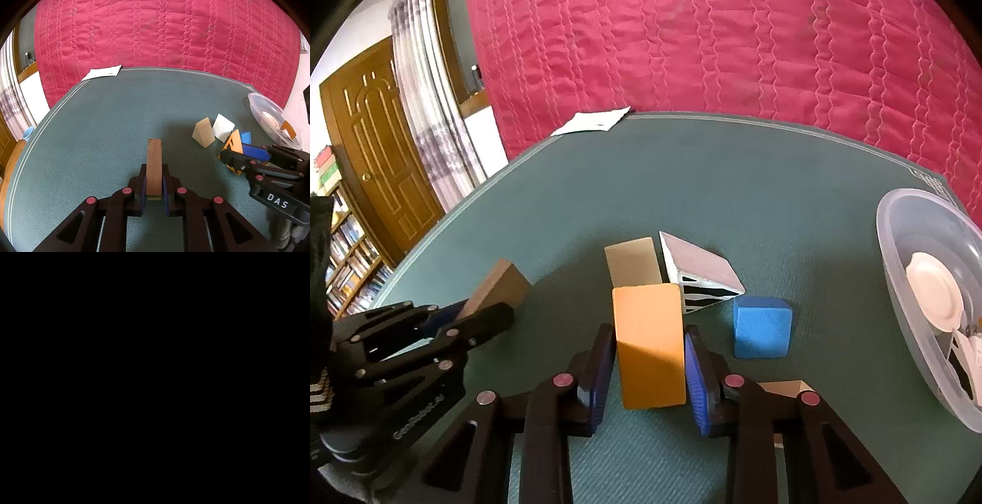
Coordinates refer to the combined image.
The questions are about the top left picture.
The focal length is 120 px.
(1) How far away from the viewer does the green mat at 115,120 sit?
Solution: It's roughly 7.9 inches from the lens.
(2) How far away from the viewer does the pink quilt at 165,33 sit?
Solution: It's roughly 13.1 inches from the lens.
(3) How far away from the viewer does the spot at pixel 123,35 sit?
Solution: It's roughly 13.2 inches from the lens.
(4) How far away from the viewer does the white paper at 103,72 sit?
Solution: It's roughly 15.0 inches from the lens.
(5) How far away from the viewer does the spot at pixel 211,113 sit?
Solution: It's roughly 8.8 inches from the lens.
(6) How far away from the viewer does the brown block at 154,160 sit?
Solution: It's roughly 4.2 inches from the lens.
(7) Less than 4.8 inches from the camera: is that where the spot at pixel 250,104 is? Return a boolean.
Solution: False
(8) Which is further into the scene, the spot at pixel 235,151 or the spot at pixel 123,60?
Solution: The spot at pixel 123,60 is the more distant one.
